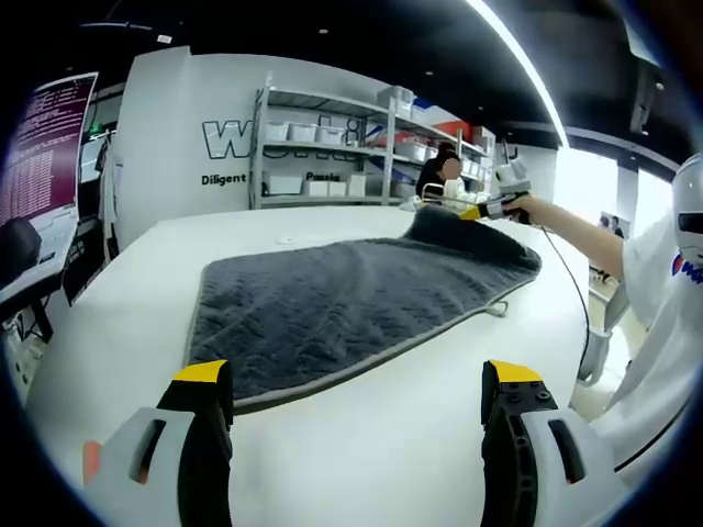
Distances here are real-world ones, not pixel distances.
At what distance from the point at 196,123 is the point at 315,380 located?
283.3cm

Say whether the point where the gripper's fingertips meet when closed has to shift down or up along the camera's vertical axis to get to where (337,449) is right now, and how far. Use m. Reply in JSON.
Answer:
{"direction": "down", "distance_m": 0.068}

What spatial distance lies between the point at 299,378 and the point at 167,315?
0.20m

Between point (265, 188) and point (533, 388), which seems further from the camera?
point (265, 188)

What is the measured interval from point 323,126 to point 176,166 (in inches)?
67.05

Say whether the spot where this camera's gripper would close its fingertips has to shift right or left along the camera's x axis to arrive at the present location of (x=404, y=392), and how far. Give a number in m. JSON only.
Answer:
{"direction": "right", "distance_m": 0.042}

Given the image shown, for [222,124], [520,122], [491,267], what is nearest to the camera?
[491,267]

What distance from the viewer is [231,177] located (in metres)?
2.24

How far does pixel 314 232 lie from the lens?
0.64 meters

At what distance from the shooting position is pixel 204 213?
2192 millimetres

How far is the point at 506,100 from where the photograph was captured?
280.6 cm

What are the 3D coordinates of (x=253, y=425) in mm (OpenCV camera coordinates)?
(-70, 112, 120)

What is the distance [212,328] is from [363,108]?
2866 mm

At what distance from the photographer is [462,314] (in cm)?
26.9

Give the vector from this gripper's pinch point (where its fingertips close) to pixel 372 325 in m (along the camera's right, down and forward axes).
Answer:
(0.021, 0.015, 0.115)

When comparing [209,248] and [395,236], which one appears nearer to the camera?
[209,248]

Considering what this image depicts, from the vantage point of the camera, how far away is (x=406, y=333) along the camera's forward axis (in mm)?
229

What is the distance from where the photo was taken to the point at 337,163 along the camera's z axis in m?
2.93

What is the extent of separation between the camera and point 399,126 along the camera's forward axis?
3.01m

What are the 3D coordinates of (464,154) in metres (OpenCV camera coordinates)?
(2.281, -2.284, 4.113)

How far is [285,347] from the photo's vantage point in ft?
0.64

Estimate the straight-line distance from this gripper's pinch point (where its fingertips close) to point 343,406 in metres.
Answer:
0.06

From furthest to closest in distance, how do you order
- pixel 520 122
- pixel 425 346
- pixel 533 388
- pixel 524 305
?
pixel 520 122 > pixel 524 305 > pixel 425 346 > pixel 533 388

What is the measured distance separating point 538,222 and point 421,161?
9.870 feet

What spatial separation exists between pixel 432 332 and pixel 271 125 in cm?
240.3

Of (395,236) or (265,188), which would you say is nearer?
(395,236)

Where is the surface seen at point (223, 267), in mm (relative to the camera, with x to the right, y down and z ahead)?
(-227, 7, 356)
